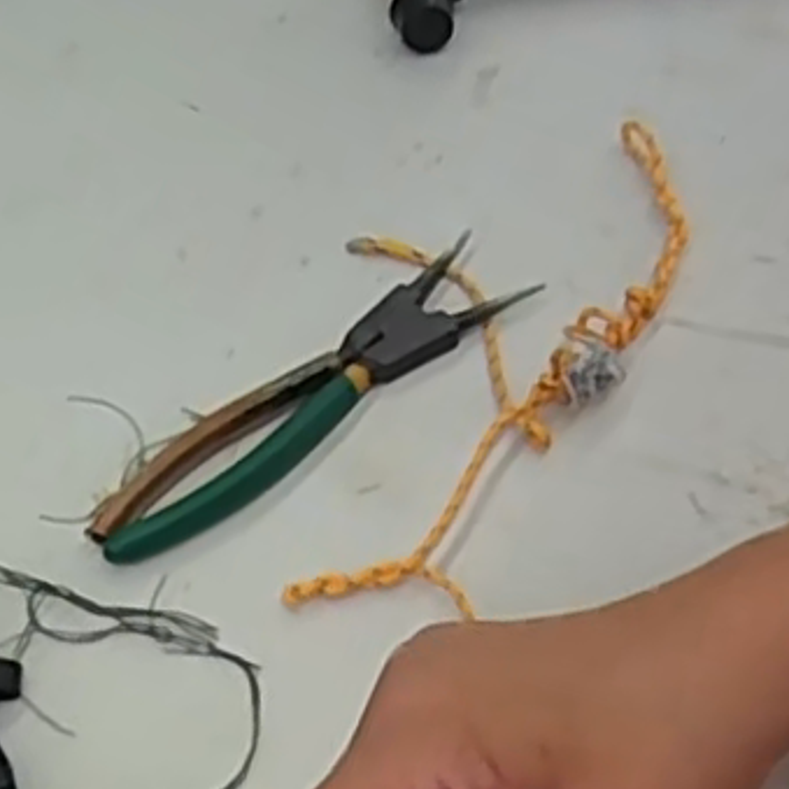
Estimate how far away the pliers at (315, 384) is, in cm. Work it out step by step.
Opposite edges: (130, 566), (534, 286)
Actual span across the view ≈ 15.6 cm
Span in the image = √((534 − 130)² + (566 − 286)²) = 492 px
Focal length ≈ 1290 px
Distance = focal length × actual span / span in the image = 1290 × 15.6 / 492 = 40.9 cm
